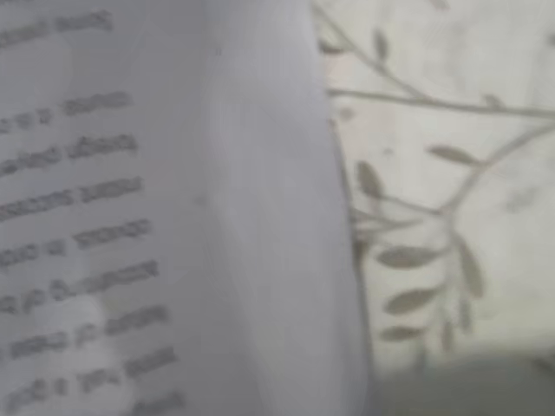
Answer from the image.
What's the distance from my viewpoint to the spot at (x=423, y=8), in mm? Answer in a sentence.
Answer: From the viewpoint of this photo, the spot at (x=423, y=8) is 93 mm away.
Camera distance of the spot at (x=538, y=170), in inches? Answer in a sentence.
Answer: The spot at (x=538, y=170) appears at a camera distance of 4 in.
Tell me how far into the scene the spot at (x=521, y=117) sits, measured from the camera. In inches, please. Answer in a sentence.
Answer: The spot at (x=521, y=117) is at a depth of 4 in.
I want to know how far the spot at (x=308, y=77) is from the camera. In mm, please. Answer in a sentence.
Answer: The spot at (x=308, y=77) has a depth from the camera of 103 mm.
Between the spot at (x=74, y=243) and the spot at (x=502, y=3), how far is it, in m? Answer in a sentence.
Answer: The straight-line distance between the spot at (x=502, y=3) and the spot at (x=74, y=243) is 0.06 m.
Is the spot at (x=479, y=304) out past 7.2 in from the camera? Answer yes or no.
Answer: No
